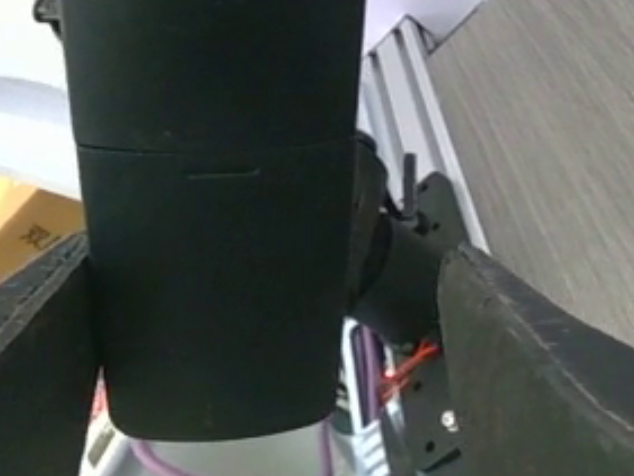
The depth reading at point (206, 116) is 11.1 cm.
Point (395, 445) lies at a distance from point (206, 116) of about 42.0 cm.
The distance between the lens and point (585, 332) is 10.4 cm.
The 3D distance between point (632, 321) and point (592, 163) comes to 10.6 cm.
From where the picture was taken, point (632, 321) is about 42.4 cm away.
